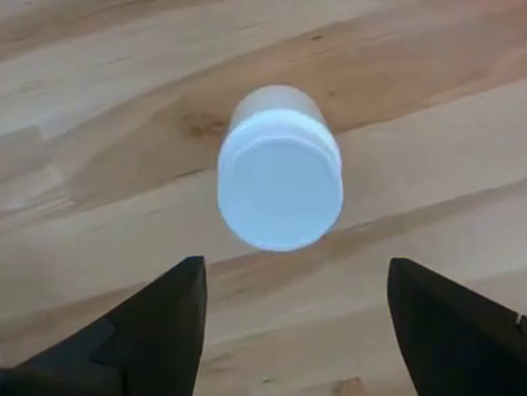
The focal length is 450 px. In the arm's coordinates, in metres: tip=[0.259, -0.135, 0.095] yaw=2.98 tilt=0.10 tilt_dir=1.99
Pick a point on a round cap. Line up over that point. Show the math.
Round cap: pixel (279, 181)
Going straight down, the gripper lands at: (288, 230)
Error right in the picture ≈ -0.002 m
Error up in the picture ≈ 0.015 m
Picture right, in the arm's axes = (cos(yaw), sin(yaw)) = (cos(2.98), sin(2.98)) = (-0.987, 0.161)
Picture up, in the arm's axes = (-sin(yaw), cos(yaw)) = (-0.161, -0.987)
Move = error right × picture right + error up × picture up = -0.002 × (-0.987, 0.161) + 0.015 × (-0.161, -0.987) = (0.000, -0.015) m
Target = tip + move = (0.259, -0.135) + (0.000, -0.015) = (0.259, -0.150) m
Length of the move = √(0.000² + (-0.015)²) = 0.015 m
Lined up before moving (within 0.02 m)? 0.015 < 0.02, so yes
